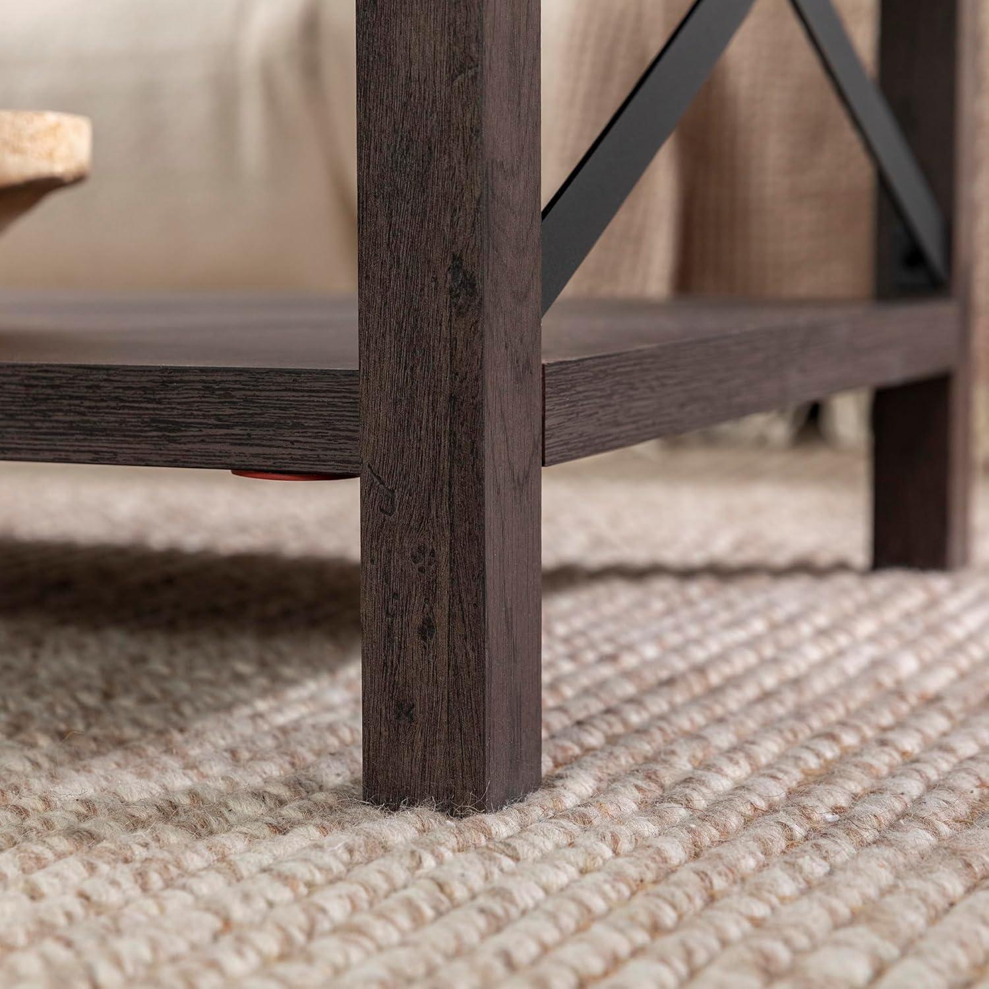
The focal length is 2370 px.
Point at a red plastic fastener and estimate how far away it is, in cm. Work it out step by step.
Location: (291, 476)
Opposite edges: (231, 473), (358, 476)
Span in the image = sqrt((358 - 231)^2 + (476 - 473)^2) = 127 px
Real span: about 4.2 cm
Distance = focal length * real span / span in the image = 2370 * 4.2 / 127 = 78.4 cm
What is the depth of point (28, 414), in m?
0.800
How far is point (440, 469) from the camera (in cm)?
75.2
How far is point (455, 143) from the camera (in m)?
0.741
